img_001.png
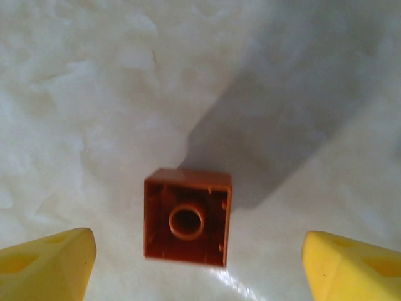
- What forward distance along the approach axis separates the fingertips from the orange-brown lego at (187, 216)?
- 0.007m
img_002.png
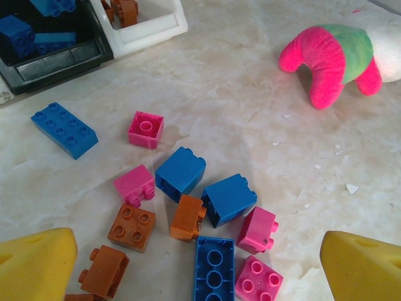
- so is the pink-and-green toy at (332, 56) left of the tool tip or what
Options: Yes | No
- No
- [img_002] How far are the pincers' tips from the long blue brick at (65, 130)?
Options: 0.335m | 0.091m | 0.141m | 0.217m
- 0.217m
